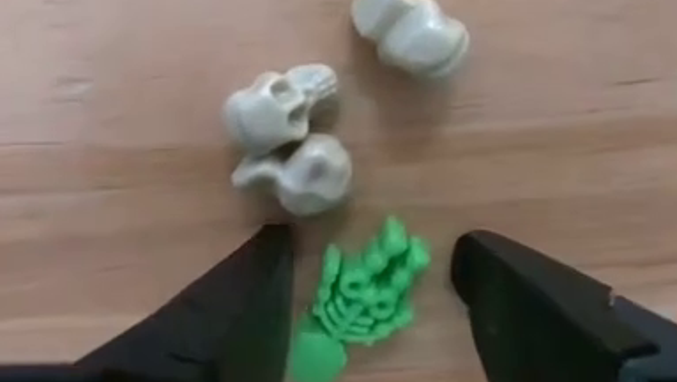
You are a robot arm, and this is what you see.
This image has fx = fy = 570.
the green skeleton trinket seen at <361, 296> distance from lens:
10.3cm
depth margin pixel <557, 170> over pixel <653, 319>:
3.2cm
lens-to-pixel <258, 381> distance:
7.7cm
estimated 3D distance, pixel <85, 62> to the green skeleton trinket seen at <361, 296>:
6.2cm
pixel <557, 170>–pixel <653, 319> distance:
3.8cm
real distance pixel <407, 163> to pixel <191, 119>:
3.9cm
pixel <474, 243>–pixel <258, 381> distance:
4.3cm
